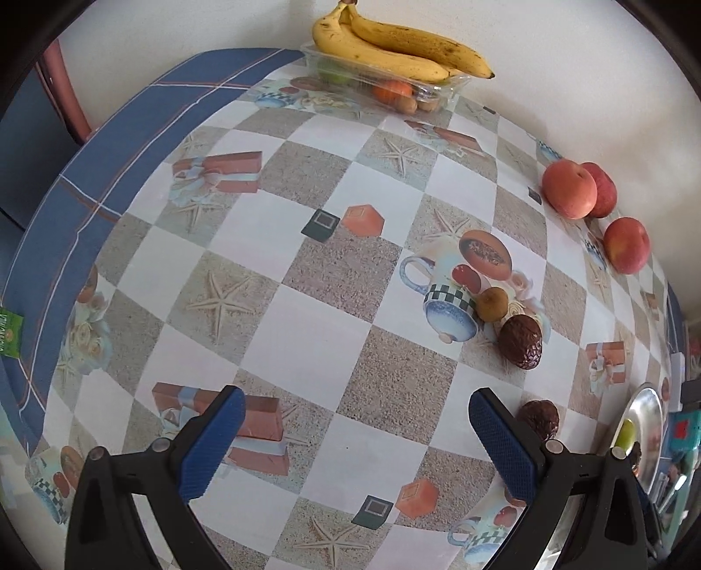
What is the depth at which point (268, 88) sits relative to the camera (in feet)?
0.76

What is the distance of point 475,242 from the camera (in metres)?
0.20

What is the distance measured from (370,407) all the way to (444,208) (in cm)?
16.2

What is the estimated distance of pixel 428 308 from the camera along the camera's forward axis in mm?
179

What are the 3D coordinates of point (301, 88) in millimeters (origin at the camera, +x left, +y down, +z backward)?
(64, -262, -238)

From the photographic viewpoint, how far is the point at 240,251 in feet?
0.56

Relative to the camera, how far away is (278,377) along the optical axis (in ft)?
0.51

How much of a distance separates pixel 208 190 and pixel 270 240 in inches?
3.05

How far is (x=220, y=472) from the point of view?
0.13 m

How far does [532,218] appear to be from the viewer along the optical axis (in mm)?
214

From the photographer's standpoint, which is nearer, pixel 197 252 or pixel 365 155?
pixel 197 252

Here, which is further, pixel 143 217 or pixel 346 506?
pixel 143 217

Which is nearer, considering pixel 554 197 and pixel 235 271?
pixel 235 271

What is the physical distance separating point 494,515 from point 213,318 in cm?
25.0

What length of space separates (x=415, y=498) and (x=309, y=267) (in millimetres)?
170

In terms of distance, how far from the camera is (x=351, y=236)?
183mm

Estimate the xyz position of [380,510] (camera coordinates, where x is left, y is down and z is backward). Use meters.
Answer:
(-0.016, 0.128, -0.136)
